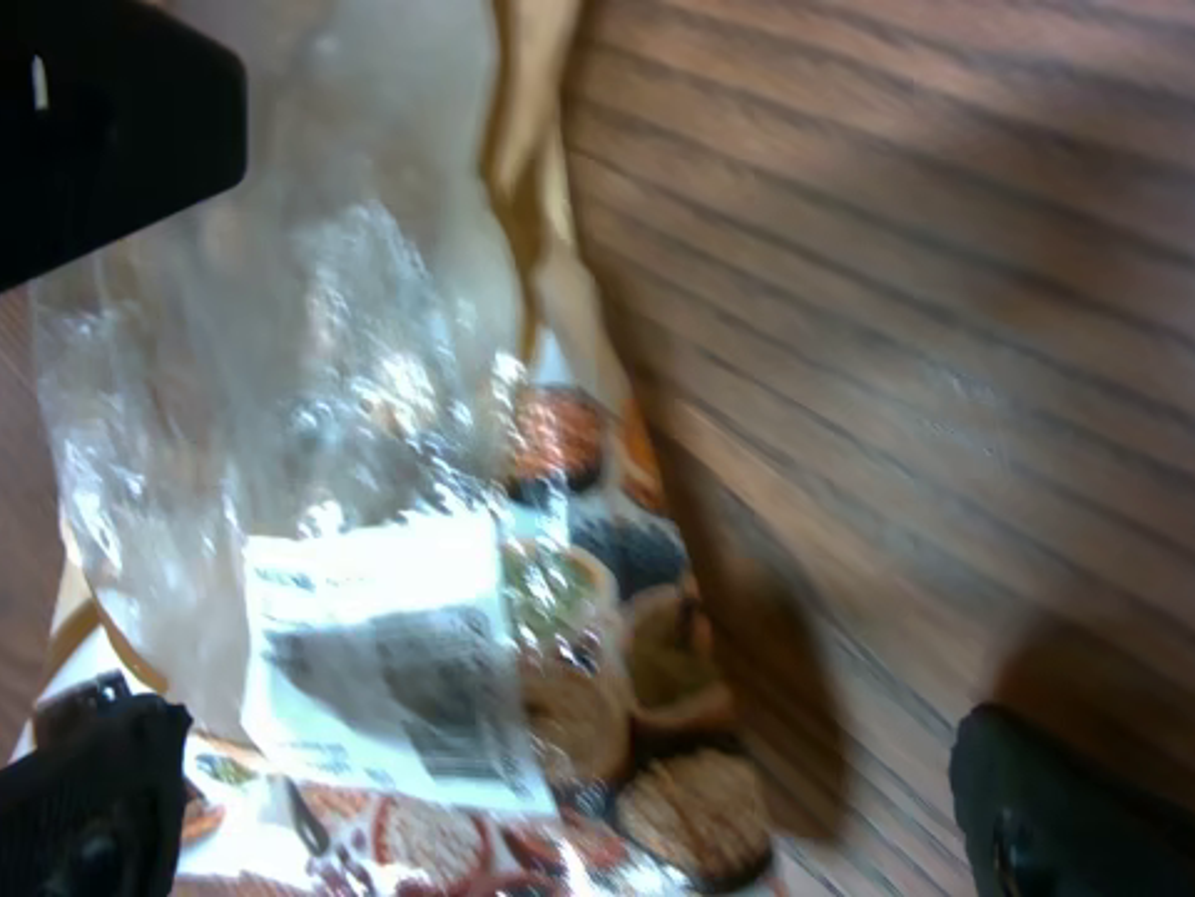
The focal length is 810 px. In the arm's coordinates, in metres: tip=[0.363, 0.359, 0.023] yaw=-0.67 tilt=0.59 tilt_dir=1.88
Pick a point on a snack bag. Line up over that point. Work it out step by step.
Snack bag: pixel (377, 569)
Spot straight below the gripper: (586, 741)
Offset right in the image: about -0.027 m
Offset up in the image: about 0.018 m
Image right, in the arm's axes = (cos(yaw), sin(yaw)) = (cos(-0.67), sin(-0.67)) = (0.784, -0.621)
Image up, in the arm's axes = (-sin(yaw), cos(yaw)) = (0.621, 0.784)
Move = offset right * image right + offset up * image up = -0.027 * (0.784, -0.621) + 0.018 * (0.621, 0.784) = (-0.010, 0.031) m
Goal = tip + move = (0.363, 0.359) + (-0.010, 0.031) = (0.353, 0.390) m
Length of the move = sqrt((-0.010)^2 + 0.031^2) = 0.033 m
Lined up already (within 0.02 m)? 0.033 >= 0.02, so no
